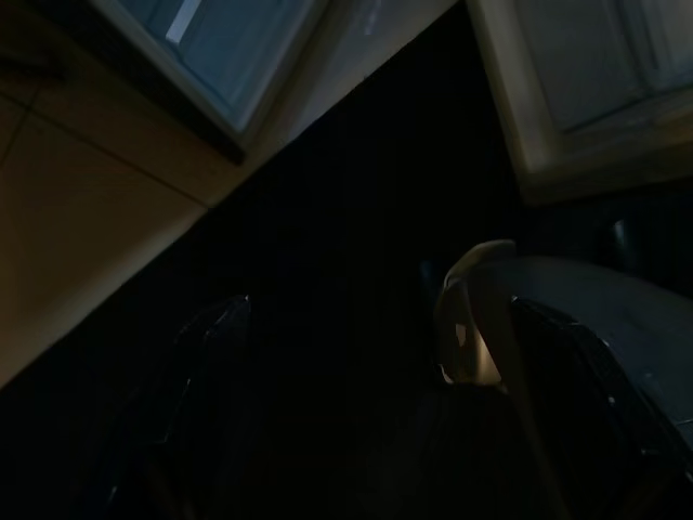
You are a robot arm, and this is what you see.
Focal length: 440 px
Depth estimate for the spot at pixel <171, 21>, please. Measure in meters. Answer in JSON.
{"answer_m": 0.336}
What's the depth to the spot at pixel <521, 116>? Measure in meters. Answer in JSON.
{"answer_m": 0.571}
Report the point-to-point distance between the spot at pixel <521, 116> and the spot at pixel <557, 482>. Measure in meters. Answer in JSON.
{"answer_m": 0.574}
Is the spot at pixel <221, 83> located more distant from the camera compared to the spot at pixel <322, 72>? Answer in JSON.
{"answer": false}
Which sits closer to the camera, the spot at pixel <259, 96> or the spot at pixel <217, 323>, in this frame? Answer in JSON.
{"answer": "spot at pixel <217, 323>"}
